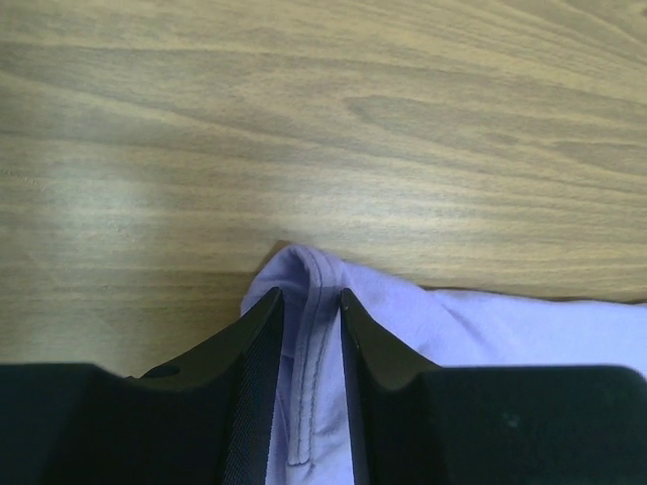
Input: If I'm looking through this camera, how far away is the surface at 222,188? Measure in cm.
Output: 14.9 cm
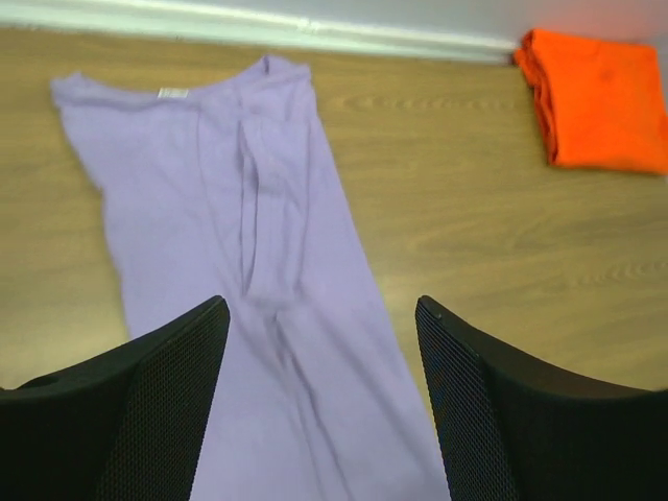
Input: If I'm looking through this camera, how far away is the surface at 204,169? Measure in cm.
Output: 38.3 cm
